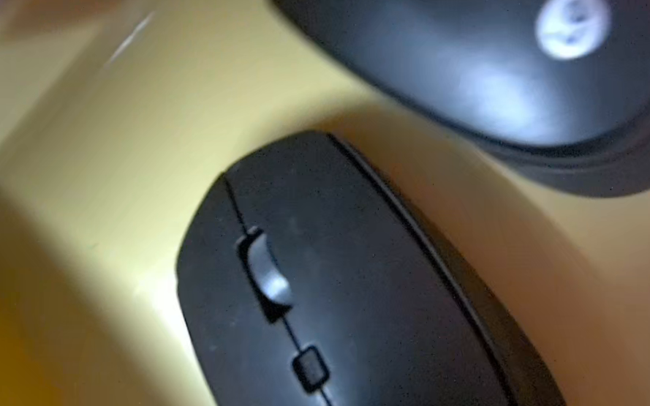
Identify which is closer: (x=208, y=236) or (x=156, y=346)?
(x=208, y=236)

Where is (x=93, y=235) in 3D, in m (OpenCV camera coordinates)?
(-0.056, 0.008, 0.145)

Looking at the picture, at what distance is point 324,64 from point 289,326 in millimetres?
56

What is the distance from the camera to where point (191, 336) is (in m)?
0.112

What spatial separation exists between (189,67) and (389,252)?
7.2cm

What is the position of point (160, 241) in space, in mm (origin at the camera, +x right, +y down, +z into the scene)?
(-39, 9, 138)

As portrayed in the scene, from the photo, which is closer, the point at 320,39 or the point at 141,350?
the point at 320,39

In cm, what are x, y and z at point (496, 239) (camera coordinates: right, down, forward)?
(3.9, 0.8, 10.4)

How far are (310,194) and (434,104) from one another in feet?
0.097

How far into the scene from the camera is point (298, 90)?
0.122 m

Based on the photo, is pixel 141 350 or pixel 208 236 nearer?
pixel 208 236

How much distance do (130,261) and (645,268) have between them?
0.410ft

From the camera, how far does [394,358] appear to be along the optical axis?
0.292ft

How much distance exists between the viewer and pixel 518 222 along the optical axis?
0.335 ft

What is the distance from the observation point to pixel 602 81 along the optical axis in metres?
0.071

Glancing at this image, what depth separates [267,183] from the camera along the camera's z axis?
0.340 feet

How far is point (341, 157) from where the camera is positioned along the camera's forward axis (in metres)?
0.097

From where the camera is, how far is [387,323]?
90 millimetres

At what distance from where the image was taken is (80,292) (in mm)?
147

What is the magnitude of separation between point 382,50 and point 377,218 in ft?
0.094
